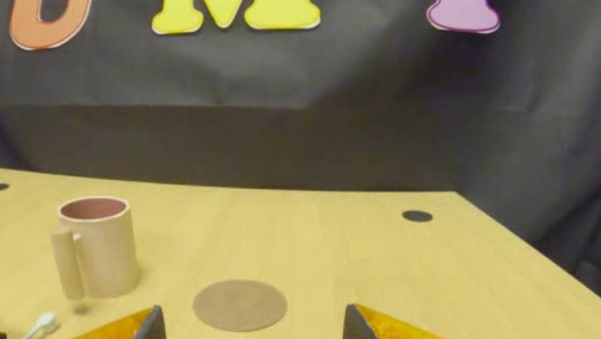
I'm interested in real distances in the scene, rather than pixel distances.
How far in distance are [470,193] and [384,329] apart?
66.6cm

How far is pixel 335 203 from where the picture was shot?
0.65 meters

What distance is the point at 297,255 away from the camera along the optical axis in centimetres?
44.6

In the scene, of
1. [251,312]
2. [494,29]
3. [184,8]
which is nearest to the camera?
[251,312]

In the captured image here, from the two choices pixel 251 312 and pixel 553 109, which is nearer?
pixel 251 312

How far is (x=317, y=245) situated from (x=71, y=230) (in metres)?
0.31

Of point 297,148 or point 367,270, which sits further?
point 297,148

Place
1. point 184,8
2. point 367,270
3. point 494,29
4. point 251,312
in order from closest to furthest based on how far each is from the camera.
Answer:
1. point 251,312
2. point 367,270
3. point 494,29
4. point 184,8

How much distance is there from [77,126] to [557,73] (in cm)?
105.3

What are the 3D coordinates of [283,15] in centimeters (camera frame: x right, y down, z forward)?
(-2.9, -35.0, 67.3)

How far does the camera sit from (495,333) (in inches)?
10.87

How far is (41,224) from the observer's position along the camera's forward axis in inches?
18.24

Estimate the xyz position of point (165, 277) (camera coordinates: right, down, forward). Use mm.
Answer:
(-149, 140, 375)

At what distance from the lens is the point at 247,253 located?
44.7 cm

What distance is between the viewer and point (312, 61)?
2.222ft

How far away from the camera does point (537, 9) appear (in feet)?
1.88

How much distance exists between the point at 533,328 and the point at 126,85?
0.83m

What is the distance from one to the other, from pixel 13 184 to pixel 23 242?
35.2cm

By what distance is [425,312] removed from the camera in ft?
1.06

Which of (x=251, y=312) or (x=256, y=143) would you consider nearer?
(x=251, y=312)

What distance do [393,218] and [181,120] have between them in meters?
0.46

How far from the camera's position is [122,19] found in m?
0.68

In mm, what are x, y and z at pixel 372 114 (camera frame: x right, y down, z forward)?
(140, -119, 689)
